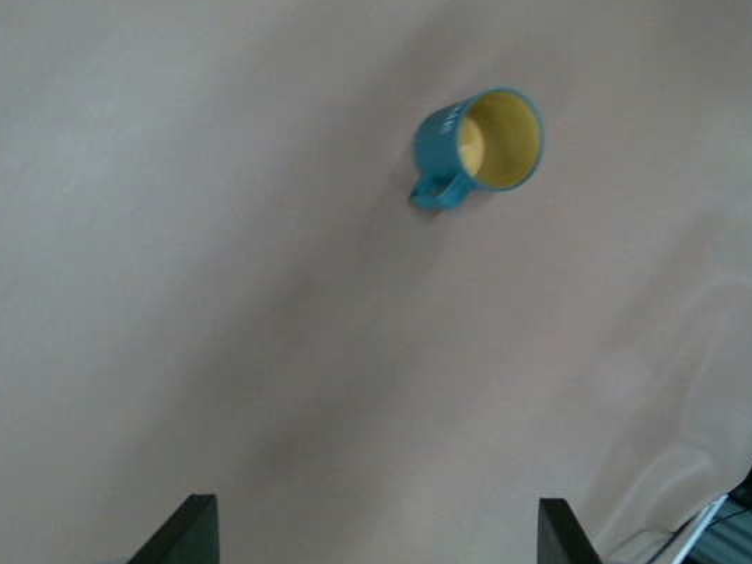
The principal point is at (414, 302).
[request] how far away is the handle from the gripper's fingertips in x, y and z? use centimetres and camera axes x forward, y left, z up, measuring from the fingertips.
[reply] [31.7, -2.4, 15.7]
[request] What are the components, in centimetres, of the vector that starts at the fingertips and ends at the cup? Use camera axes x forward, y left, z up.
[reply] [35.0, -7.6, 21.5]
